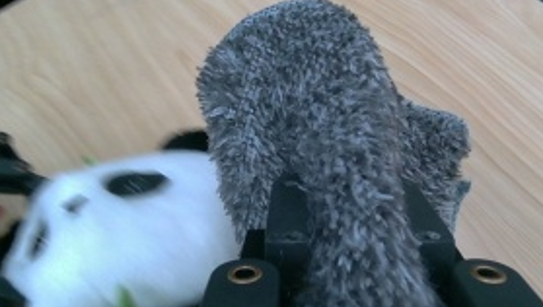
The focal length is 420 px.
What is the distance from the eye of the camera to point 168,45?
36.7 cm

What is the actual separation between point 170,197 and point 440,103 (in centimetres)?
20.5

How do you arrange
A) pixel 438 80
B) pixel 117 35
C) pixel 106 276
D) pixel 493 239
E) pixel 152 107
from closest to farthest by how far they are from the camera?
1. pixel 106 276
2. pixel 493 239
3. pixel 438 80
4. pixel 152 107
5. pixel 117 35

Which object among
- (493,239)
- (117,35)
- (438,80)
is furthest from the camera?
(117,35)

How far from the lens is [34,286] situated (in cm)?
17.8

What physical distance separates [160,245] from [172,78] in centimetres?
20.4

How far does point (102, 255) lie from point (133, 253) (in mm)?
12

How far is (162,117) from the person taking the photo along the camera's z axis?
1.089ft

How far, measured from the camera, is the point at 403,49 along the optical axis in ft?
1.069

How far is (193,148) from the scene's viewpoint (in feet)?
0.768

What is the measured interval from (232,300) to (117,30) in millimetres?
368

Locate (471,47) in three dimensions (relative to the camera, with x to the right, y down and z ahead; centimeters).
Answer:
(15.3, -8.1, 31.7)

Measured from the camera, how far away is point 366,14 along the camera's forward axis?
0.349 metres

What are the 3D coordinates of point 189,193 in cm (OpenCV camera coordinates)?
(-3.6, 1.8, 19.3)

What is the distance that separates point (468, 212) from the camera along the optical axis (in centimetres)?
25.7

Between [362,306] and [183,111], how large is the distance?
0.283 metres

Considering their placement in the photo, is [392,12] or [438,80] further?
[392,12]

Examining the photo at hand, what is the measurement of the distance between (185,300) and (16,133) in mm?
255

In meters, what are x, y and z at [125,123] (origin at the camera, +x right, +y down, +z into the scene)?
(-0.111, -0.022, 0.335)

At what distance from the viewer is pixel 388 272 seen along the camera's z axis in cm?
6.9

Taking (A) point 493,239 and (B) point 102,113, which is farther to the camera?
(B) point 102,113

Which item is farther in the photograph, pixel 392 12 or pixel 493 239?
pixel 392 12

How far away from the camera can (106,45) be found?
0.379m
